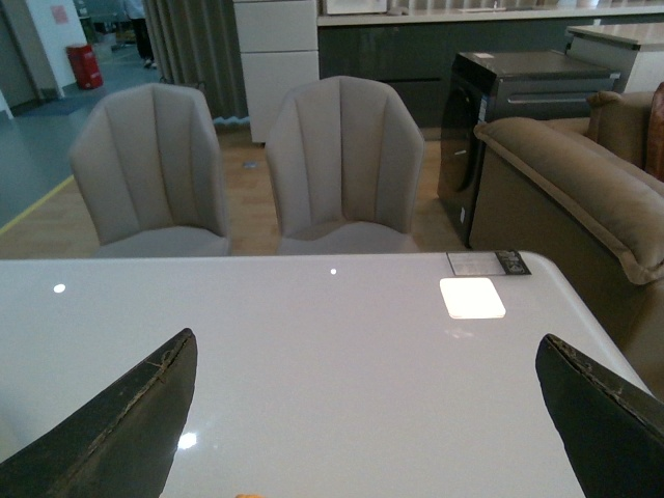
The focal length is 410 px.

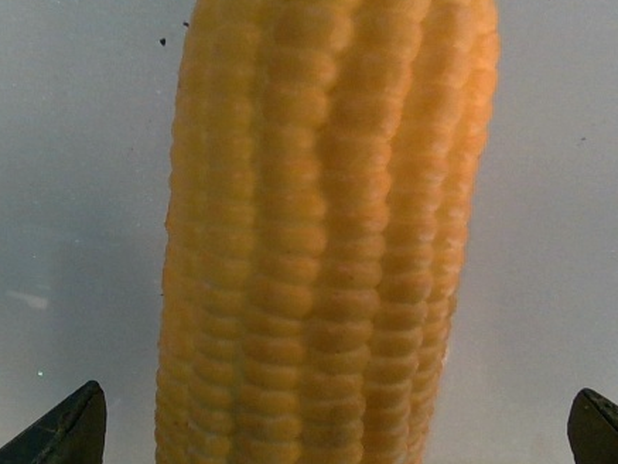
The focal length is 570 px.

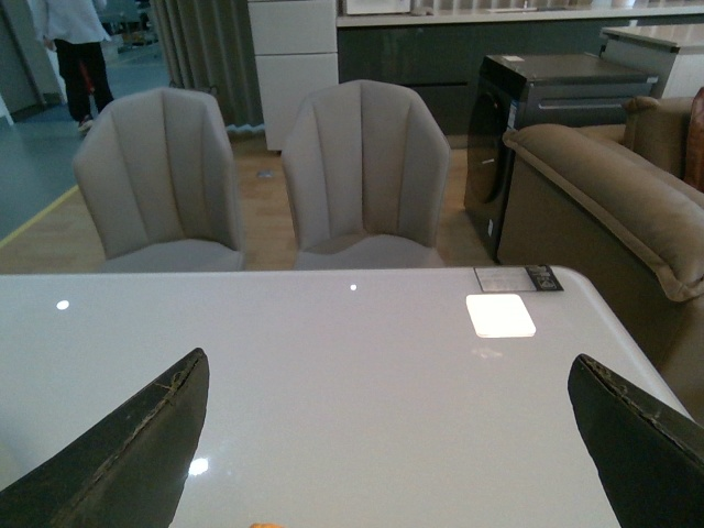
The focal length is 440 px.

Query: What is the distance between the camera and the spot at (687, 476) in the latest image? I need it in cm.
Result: Along the camera's viewing axis, the spot at (687, 476) in the latest image is 6.9 centimeters out.
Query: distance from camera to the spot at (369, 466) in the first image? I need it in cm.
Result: In camera coordinates, the spot at (369, 466) in the first image has a depth of 44.5 centimeters.
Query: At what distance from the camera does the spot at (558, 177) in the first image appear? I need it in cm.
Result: From where the picture was taken, the spot at (558, 177) in the first image is about 122.1 centimeters away.
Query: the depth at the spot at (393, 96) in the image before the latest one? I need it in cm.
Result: The photo places the spot at (393, 96) in the image before the latest one at a depth of 7.3 centimeters.
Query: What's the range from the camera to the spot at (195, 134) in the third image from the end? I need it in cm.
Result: The camera is separated from the spot at (195, 134) in the third image from the end by 119.8 centimeters.
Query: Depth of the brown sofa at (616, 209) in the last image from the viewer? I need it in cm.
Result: The depth of the brown sofa at (616, 209) in the last image is 112.1 centimeters.
